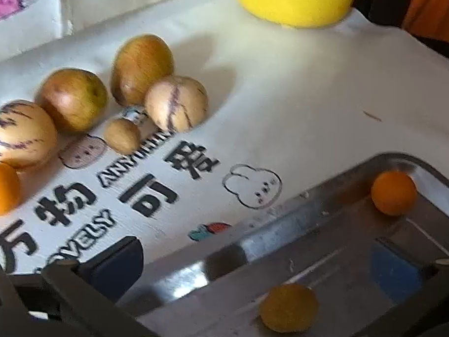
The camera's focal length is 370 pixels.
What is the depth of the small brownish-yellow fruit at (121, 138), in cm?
26.9
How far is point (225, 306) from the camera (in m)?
0.191
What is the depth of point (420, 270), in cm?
9.7
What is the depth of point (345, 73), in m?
0.411
